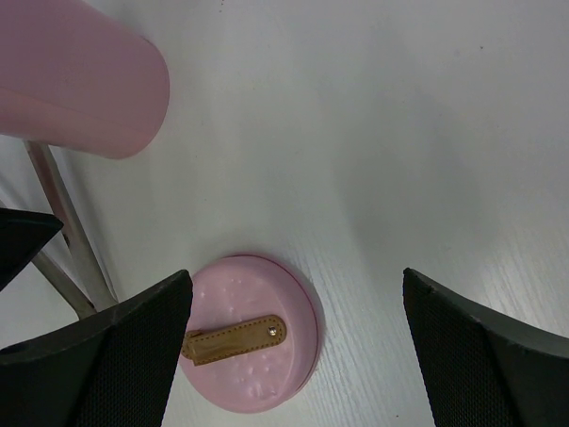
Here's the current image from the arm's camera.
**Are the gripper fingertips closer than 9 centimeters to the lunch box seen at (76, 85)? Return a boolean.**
false

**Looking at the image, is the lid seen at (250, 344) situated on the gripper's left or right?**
left

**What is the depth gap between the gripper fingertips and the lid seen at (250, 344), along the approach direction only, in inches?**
0.6 inches

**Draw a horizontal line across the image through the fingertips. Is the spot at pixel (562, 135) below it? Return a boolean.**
false

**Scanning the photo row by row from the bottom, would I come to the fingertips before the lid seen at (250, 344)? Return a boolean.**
false

